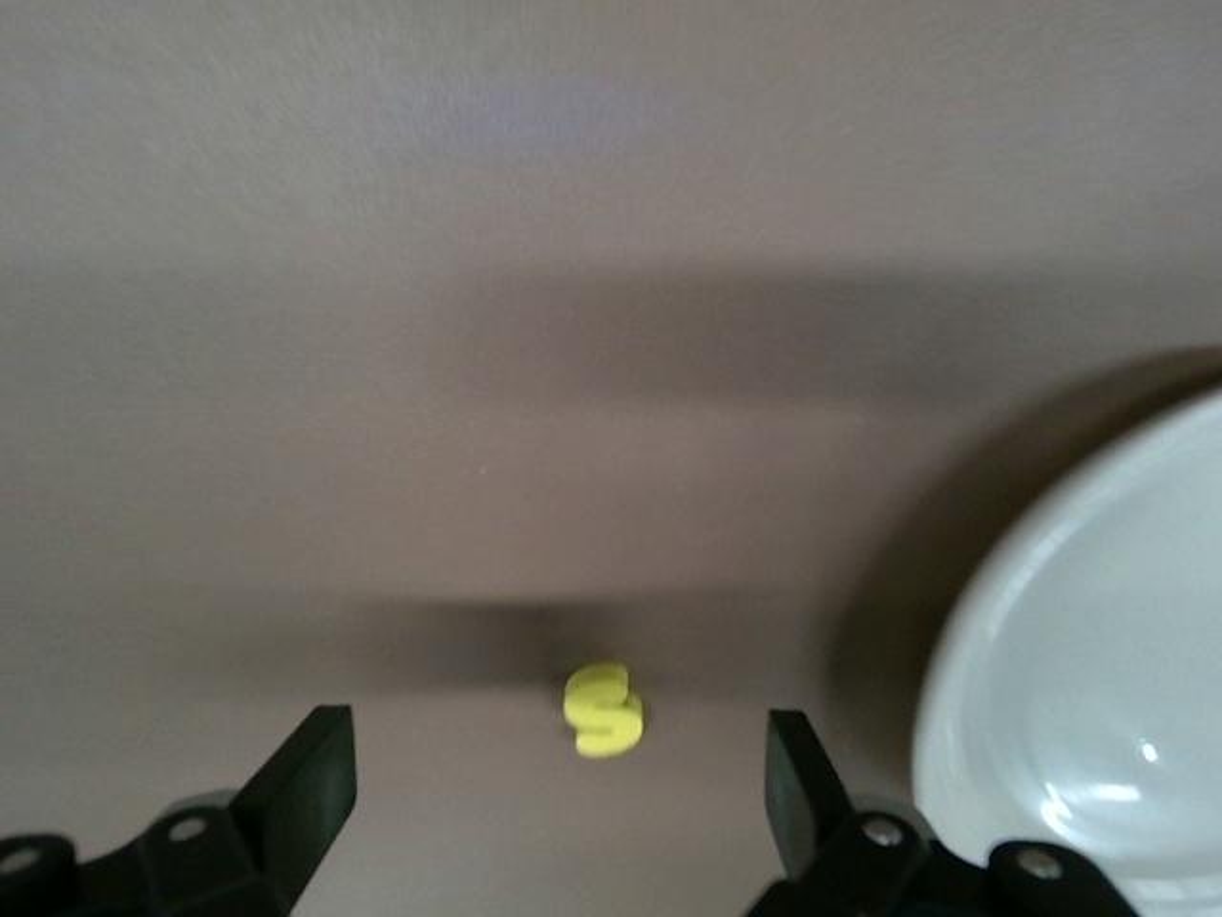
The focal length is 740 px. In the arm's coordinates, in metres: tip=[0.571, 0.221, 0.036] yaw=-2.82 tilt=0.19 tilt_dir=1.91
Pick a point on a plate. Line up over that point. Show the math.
Plate: at (1072, 715)
Going straight down, the gripper lands at: (574, 636)
Offset right in the image ≈ 0.138 m
Offset up in the image ≈ -0.025 m
Image right, in the arm's axes = (cos(yaw), sin(yaw)) = (cos(-2.82), sin(-2.82)) = (-0.949, -0.316)
Image up, in the arm's axes = (-sin(yaw), cos(yaw)) = (0.316, -0.949)
Move = offset right * image right + offset up * image up = 0.138 * (-0.949, -0.316) + (-0.025) * (0.316, -0.949) = (-0.139, -0.020) m
Target = tip + move = (0.571, 0.221) + (-0.139, -0.020) = (0.432, 0.201) m
Distance to move = sqrt((-0.139)^2 + (-0.020)^2) = 0.140 m
Lined up before the move (within 0.02 m)? 0.140 >= 0.02, so no
